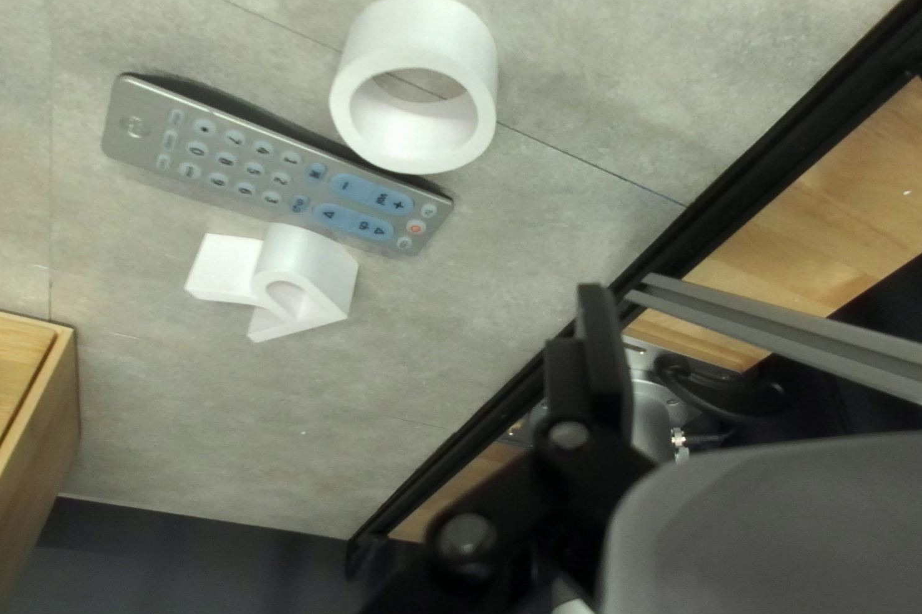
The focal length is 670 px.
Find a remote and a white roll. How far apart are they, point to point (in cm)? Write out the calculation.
Remote: pixel (259, 168), depth ≈ 30.8 cm
White roll: pixel (390, 147), depth ≈ 28.8 cm
Gap in the image plane ≈ 6.5 cm
Depth gap = 30.8 − 28.8 = 2.0 cm
Straight-line distance = √(gap in the image plane² + depth gap²) = √(6.5² + 2.0²) = 6.8 cm
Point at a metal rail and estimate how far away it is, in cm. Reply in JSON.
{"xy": [820, 340], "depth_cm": 28.0}
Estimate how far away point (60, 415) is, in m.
0.47
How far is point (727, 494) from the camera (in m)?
0.08
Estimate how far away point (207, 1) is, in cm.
27.1
